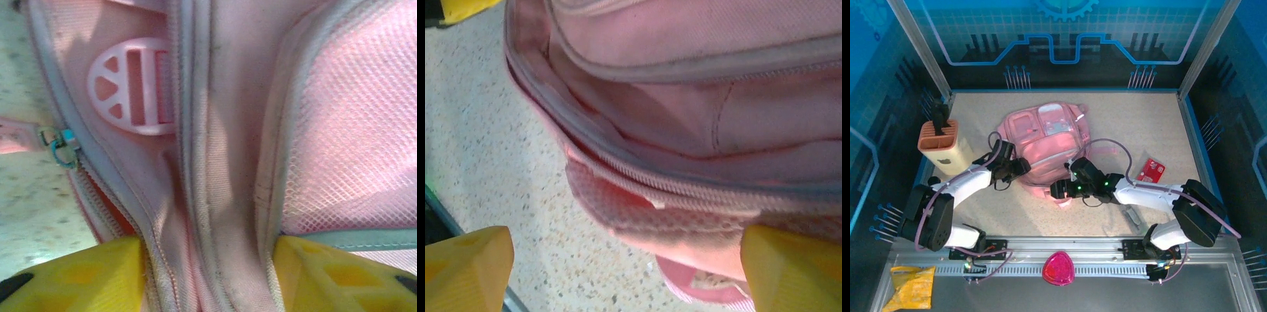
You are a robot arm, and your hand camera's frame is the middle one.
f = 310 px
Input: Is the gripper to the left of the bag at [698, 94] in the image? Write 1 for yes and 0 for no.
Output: 1
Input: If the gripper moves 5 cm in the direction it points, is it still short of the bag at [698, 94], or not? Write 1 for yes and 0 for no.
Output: 0
